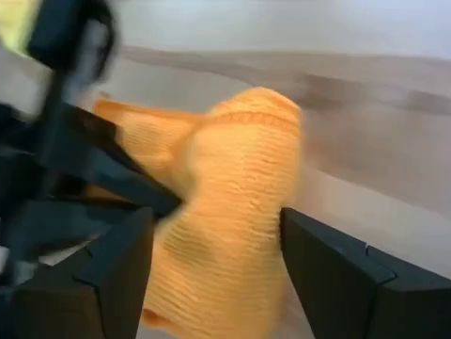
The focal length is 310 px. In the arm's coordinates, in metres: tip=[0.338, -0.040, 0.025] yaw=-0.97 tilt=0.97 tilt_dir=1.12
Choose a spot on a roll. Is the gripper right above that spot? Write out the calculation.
Roll: at (239, 188)
Where the gripper would land: (225, 221)
Error right in the picture: about 0.007 m
Error up in the picture: about 0.010 m
Picture right, in the arm's axes = (cos(yaw), sin(yaw)) = (cos(-0.97), sin(-0.97)) = (0.565, -0.825)
Picture up, in the arm's axes = (-sin(yaw), cos(yaw)) = (0.825, 0.565)
Move = error right * picture right + error up * picture up = 0.007 * (0.565, -0.825) + 0.010 * (0.825, 0.565) = (0.012, 0.000) m
Goal = tip + move = (0.338, -0.040) + (0.012, 0.000) = (0.350, -0.040) m
Distance to move = sqrt(0.012^2 + 0.000^2) = 0.012 m
Lined up (within 0.02 m)? 0.012 < 0.02, so yes
